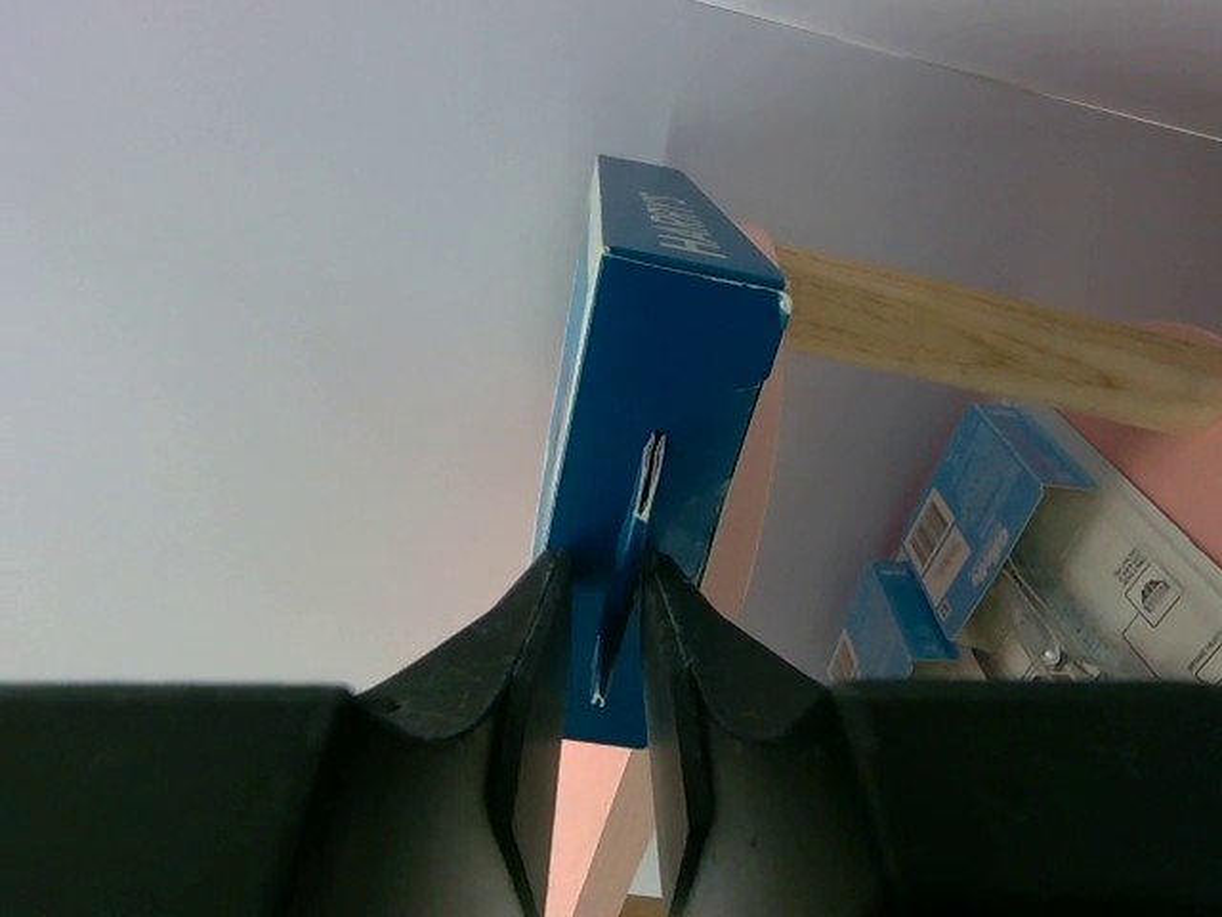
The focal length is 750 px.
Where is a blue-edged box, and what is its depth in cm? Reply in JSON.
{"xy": [680, 306], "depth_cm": 11.7}
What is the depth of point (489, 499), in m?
0.387
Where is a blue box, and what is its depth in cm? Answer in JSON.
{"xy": [1003, 472], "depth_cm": 29.5}
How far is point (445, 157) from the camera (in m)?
0.307
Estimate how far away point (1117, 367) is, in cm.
22.3
